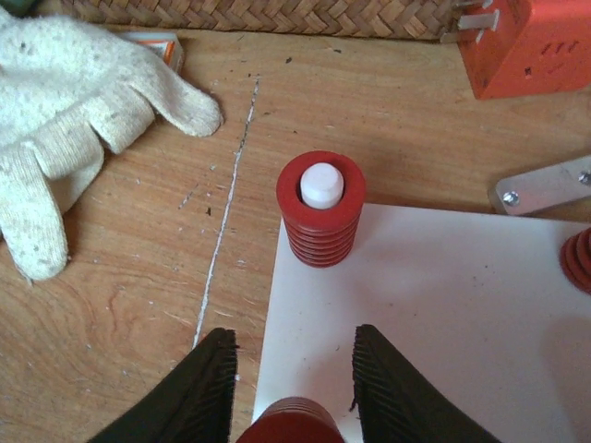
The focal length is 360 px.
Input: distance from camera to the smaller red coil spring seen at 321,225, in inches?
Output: 4.5
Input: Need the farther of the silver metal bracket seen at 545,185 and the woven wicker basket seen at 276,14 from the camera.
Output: woven wicker basket
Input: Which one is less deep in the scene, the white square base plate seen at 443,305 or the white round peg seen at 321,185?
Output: white round peg
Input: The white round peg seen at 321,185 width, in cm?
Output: 1.4
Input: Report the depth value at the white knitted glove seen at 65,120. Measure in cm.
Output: 17.9
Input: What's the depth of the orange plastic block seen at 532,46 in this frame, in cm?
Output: 16.8
